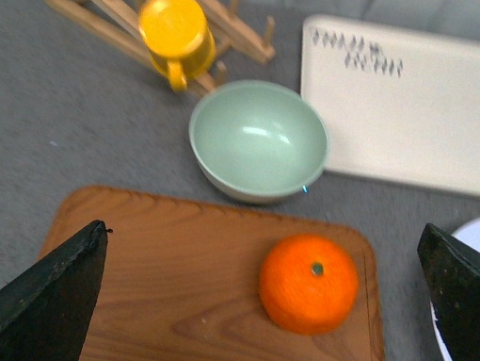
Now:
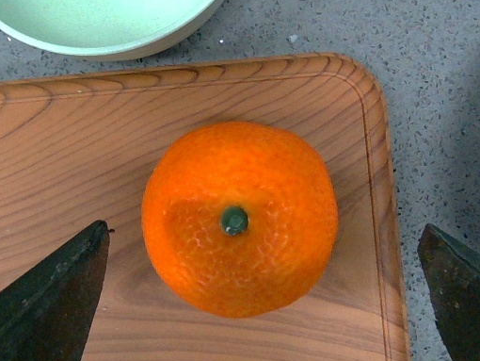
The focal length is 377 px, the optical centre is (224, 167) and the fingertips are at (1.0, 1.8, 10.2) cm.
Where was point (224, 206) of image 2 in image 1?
[312, 262]
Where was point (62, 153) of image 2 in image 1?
[201, 239]
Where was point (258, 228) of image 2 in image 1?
[327, 274]
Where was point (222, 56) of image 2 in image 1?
[292, 214]
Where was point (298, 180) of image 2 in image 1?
[345, 260]
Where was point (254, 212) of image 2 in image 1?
[326, 267]
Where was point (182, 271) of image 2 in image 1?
[289, 288]
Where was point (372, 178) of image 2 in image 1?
[368, 294]
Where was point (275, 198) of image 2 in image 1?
[335, 263]
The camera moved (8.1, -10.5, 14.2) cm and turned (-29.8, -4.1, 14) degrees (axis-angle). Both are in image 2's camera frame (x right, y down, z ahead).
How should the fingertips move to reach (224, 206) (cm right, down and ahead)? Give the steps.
Match in image 1: (312, 262)
Lens distortion: small
Corrected for the turn = (312, 262) rotated by (29.8, 4.1, -14) degrees = (340, 34)
Parallax in y = 34 − 206 = -172 px
Pixels from centre = 34 − 167 = -133 px
Depth = (focal length × move down − pixels from centre × move ahead) / parallax = (377 × (-10.5) − (-133) × 14.2) / (-172) = (-3958.5 − (-1888.6)) / (-172) = -2069.9 / (-172) = 12.0 cm
Right of the camera = (x − centre x) × depth / focal length = (224 − 224) × 12.0 / 377 = 0.0 cm
Down from the camera = (y − centre y) × depth / focal length = (206 − 167) × 12.0 / 377 = 1.2 cm
From the fingertips = (right, down, depth) − fingertips = (0.0, 1.2, 12.0) − (1.0, 1.8, 10.2) = (-1.0, -0.6, 1.8) cm
If I closed now, would that point be between the fingertips? no
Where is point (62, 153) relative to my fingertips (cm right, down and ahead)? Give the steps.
Match in image 1: (201, 239)
Lens distortion: small
Corrected for the turn = (201, 239) rotated by (29.8, 4.1, -14) degrees = (222, 40)
Parallax in x = 222 − 62 = 160 px
Pixels from centre = 222 − 224 = -2 px
Depth = (focal length × move right − pixels from centre × move ahead) / parallax = (377 × 8.1 − (-2) × 14.2) / 160 = (3053.7 − (-28.4)) / 160 = 3082.1 / 160 = 19.3 cm
Right of the camera = (x − centre x) × depth / focal length = (62 − 224) × 19.3 / 377 = -8.3 cm
Down from the camera = (y − centre y) × depth / focal length = (153 − 167) × 19.3 / 377 = -0.7 cm
From the fingertips = (right, down, depth) − fingertips = (-8.3, -0.7, 19.3) − (1.0, 1.8, 10.2) = (-9.3, -2.5, 9.1) cm
If I closed now, would that point be between the fingertips? no
